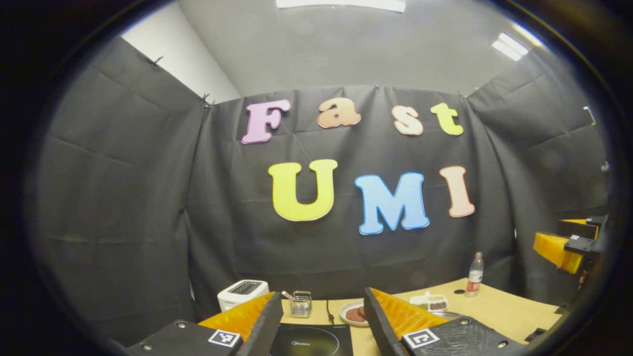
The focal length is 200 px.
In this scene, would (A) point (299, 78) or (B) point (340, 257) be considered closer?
(B) point (340, 257)

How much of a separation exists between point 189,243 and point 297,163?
80.1 cm

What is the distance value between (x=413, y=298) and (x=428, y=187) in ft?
2.140

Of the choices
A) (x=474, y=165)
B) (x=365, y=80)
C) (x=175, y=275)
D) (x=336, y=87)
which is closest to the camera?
(x=175, y=275)

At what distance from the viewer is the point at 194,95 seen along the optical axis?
1.131m

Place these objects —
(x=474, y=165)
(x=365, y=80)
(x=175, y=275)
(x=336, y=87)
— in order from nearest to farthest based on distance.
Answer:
(x=175, y=275), (x=474, y=165), (x=336, y=87), (x=365, y=80)

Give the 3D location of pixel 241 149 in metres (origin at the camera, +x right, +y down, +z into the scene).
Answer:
(-0.439, -0.194, 1.063)

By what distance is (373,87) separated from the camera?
114.2 cm

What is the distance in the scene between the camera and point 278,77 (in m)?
2.083

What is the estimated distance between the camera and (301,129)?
3.555ft

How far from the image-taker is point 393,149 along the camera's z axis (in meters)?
1.004

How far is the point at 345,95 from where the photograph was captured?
3.822 feet

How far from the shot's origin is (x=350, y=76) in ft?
6.773

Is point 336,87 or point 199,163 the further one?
point 336,87

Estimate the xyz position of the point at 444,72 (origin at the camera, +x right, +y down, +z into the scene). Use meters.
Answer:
(1.538, -1.555, 1.650)

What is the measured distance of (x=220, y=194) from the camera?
0.976 m

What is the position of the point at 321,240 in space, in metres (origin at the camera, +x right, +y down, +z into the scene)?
(0.021, 0.343, 0.889)

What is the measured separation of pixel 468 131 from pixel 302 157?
1.176 metres

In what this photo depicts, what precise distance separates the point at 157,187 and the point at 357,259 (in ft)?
3.664

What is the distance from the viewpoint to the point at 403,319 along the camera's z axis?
0.254 feet

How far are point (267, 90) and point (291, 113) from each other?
150.2 centimetres

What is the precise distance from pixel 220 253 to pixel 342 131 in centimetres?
101.6

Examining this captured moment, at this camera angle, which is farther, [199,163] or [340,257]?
[199,163]
